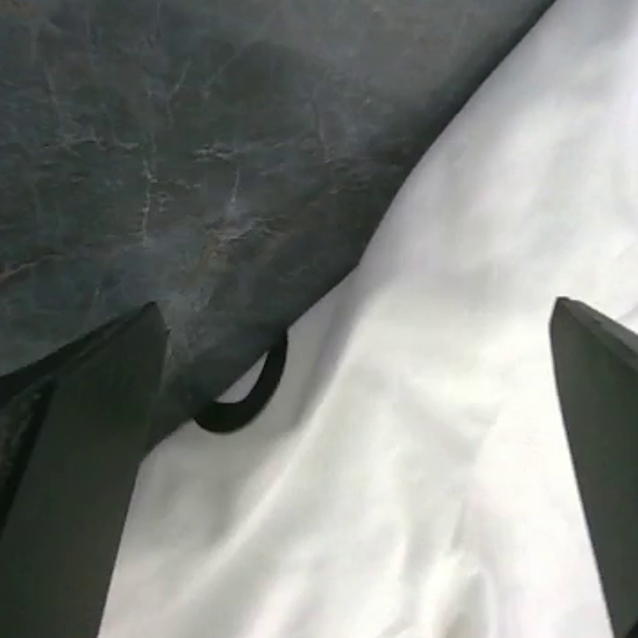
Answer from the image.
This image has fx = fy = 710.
Give the straight-line distance between the white fabric located at column 391, row 517 and the tool tip. Measure in cm. -> 7.5
